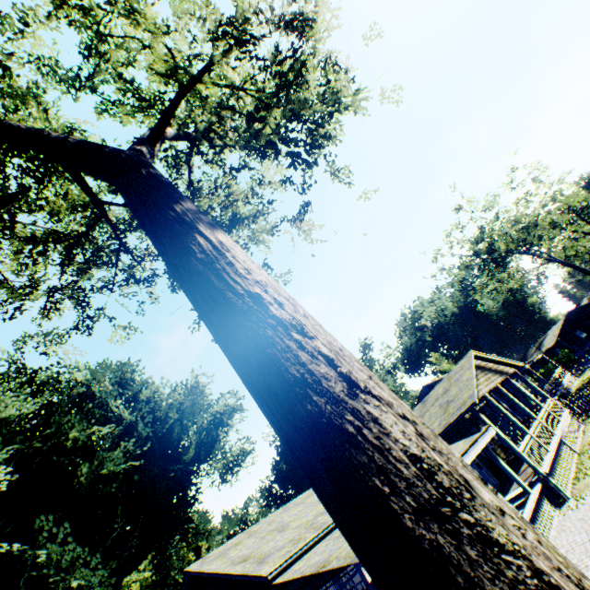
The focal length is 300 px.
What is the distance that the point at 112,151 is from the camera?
3.58 meters

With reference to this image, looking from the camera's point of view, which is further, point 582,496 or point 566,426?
point 566,426

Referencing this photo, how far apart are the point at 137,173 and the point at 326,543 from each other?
37.6ft

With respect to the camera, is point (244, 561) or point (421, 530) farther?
point (244, 561)

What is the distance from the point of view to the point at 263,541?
1185cm

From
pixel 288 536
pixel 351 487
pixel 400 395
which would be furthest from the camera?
pixel 400 395

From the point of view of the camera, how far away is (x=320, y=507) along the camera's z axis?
13.1 m

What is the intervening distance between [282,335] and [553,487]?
55.1ft

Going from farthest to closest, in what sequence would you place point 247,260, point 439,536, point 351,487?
point 247,260 → point 351,487 → point 439,536

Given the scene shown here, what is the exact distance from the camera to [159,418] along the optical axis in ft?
121

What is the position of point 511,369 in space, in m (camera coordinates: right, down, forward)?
(15.40, 5.29, 21.02)

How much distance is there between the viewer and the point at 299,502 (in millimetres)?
15789

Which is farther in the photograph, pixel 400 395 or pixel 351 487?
pixel 400 395

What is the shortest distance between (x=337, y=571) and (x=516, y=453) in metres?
10.6

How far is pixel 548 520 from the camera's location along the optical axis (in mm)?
10844

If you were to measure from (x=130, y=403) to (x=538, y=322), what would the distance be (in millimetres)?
94018

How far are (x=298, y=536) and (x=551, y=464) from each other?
11.9 m

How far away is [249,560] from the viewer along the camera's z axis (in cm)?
1036

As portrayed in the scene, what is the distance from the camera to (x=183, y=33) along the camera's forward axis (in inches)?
162

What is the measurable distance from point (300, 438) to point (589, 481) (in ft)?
56.0

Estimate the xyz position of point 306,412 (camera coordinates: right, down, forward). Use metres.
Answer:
(0.05, 0.50, 1.26)

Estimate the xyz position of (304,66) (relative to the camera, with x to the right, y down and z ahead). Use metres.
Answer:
(0.18, -4.22, 5.46)

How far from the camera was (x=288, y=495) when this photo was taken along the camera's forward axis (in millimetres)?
47031
